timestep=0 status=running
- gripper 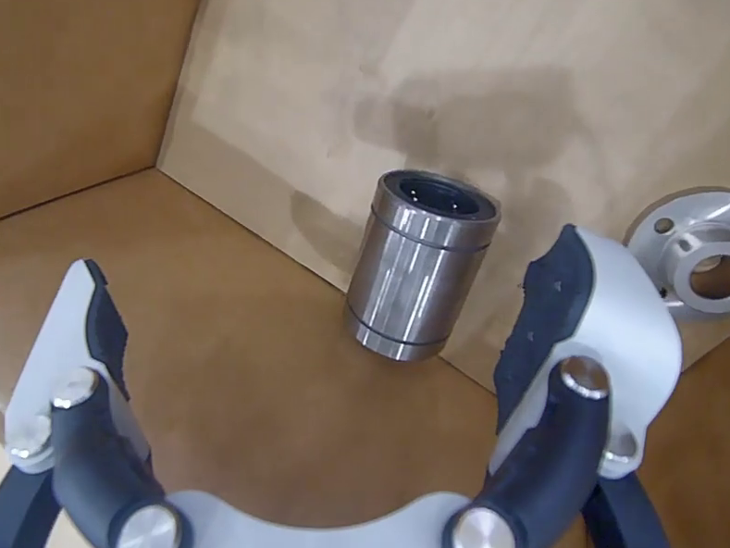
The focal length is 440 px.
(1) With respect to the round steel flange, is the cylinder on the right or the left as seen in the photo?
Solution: left
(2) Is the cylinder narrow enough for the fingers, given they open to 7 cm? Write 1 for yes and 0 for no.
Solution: 1
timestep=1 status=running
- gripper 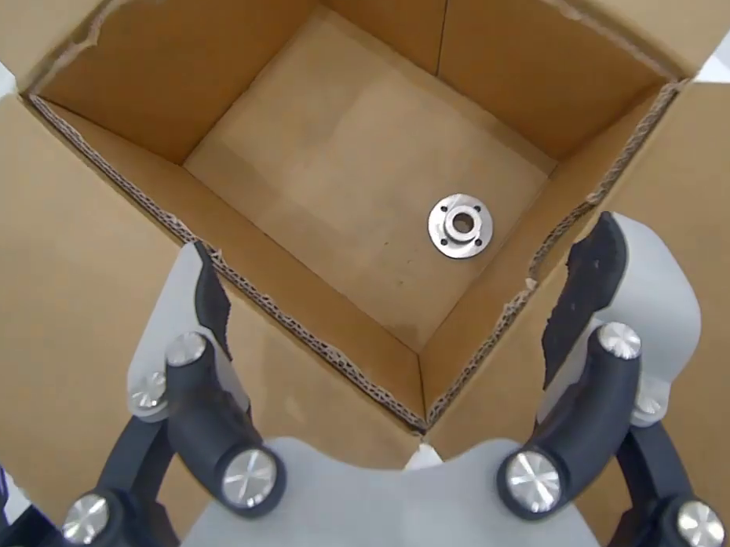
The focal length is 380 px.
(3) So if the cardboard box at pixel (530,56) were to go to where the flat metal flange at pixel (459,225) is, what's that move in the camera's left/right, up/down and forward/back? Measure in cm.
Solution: left 3.8, down 11.7 and forward 8.7
